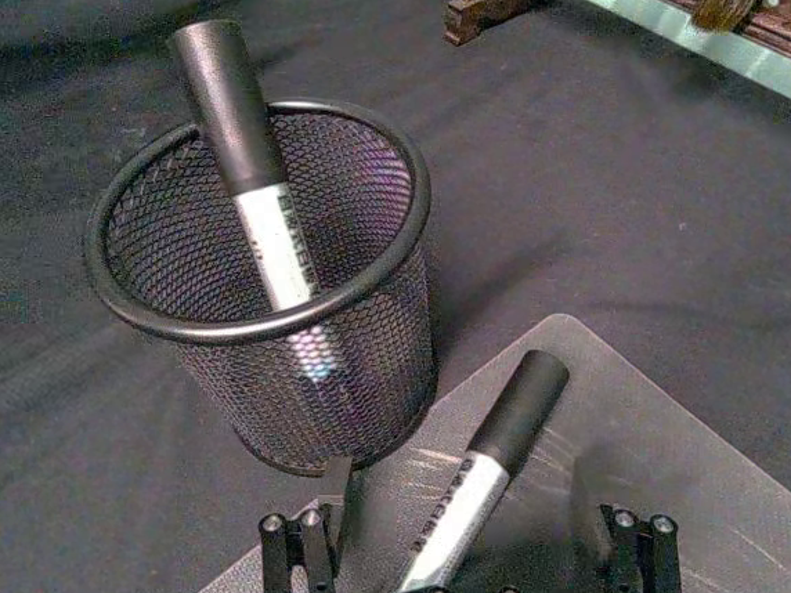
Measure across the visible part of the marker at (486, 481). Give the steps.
Physical size ≈ 1.7 cm
Endpoints: (459, 466), (504, 491)
Apparent size = √((504 - 459)² + (491 - 466)²) = 51 px
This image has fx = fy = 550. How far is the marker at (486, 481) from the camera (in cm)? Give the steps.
Distance from the camera = focal length × physical size / apparent size = 550 × 1.7 / 51 = 18.3 cm
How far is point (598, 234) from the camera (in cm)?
25.8
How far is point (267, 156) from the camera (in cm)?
15.3
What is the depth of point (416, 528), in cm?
18.2
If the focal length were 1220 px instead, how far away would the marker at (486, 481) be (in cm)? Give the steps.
Distance from the camera = focal length × physical size / apparent size = 1220 × 1.7 / 51 = 40.7 cm
